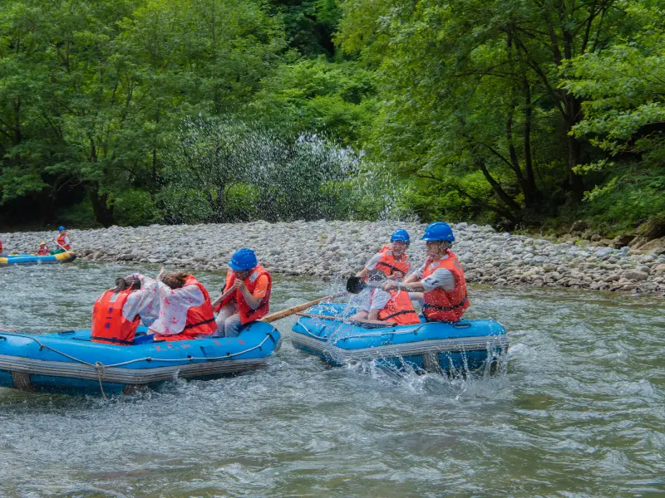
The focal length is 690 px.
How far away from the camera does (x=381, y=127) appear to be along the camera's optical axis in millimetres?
19184

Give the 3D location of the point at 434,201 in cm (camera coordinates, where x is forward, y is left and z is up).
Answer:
(2178, -318, 150)

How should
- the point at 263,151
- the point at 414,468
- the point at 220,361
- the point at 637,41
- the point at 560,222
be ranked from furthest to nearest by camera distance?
the point at 263,151, the point at 560,222, the point at 637,41, the point at 220,361, the point at 414,468

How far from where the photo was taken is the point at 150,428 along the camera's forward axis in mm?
5840

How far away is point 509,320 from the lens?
9.93 metres

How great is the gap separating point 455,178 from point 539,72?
11.8 ft

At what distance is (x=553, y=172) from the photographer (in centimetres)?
2002

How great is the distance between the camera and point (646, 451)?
17.1ft

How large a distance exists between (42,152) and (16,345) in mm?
23418

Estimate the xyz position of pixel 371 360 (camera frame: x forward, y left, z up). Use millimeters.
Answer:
(7505, -426, -1208)

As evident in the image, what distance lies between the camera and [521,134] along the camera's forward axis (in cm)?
1927

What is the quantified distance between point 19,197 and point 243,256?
1024 inches

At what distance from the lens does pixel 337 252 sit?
50.8 feet

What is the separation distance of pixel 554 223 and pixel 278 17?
1962 cm

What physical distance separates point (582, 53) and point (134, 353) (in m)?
13.7

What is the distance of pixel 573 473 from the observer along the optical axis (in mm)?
4816

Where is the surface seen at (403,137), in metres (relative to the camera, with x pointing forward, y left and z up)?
(18.63, -1.90, 3.00)

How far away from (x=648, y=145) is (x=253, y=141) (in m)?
14.6

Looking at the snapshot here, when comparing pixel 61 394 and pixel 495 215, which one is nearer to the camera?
pixel 61 394

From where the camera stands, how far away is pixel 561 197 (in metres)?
18.8

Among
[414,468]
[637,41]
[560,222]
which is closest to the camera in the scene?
[414,468]

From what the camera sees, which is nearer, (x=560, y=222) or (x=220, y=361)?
(x=220, y=361)

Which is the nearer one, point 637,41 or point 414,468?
point 414,468
